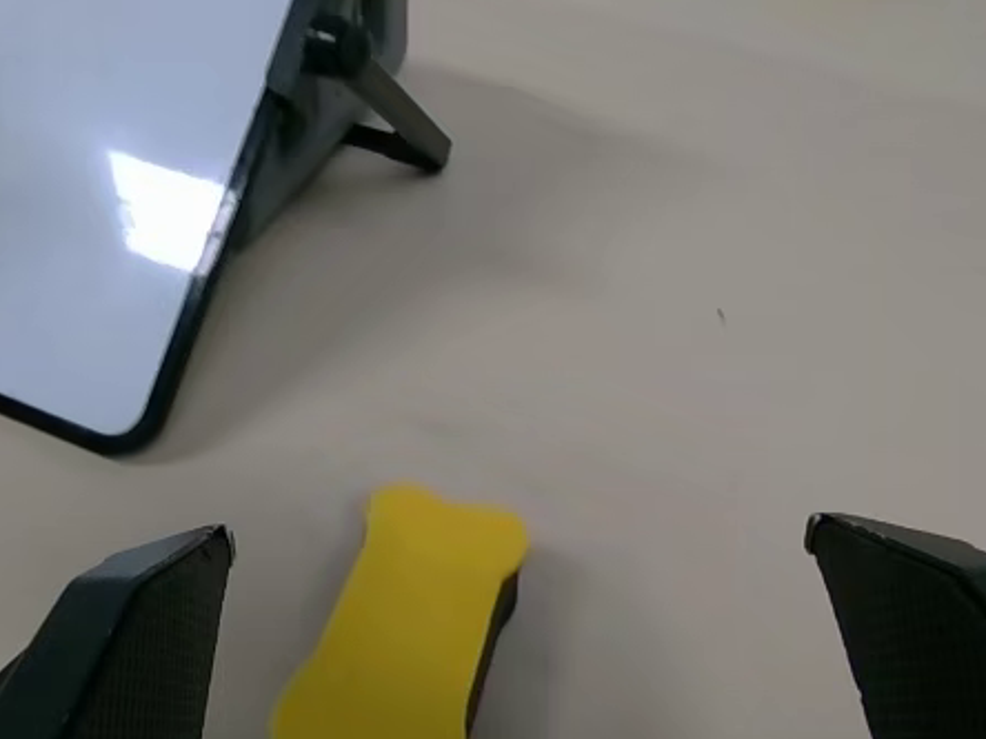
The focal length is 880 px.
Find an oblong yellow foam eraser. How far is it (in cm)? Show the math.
Pixel: (403, 655)
Edge pixels: (321, 638), (482, 681)
Apparent size = sqrt((482 - 321)^2 + (681 - 638)^2) = 167 px
Real size ≈ 3.2 cm
Distance = focal length * real size / apparent size = 880 * 3.2 / 167 = 16.9 cm
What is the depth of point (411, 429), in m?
0.224
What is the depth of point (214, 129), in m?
0.207
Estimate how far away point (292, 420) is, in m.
0.223
